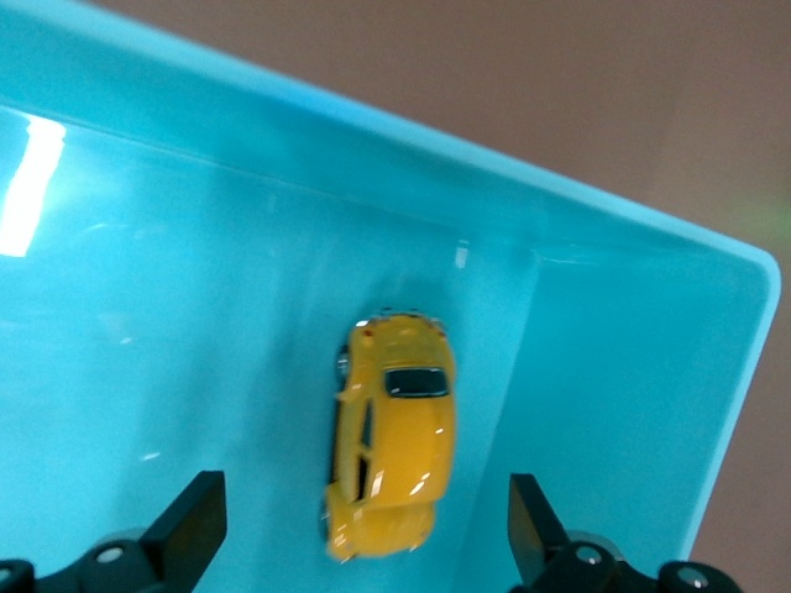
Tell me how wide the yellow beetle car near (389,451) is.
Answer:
around 5.0 cm
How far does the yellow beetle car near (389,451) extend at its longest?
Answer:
around 9.9 cm
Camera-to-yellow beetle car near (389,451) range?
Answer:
around 17.4 cm
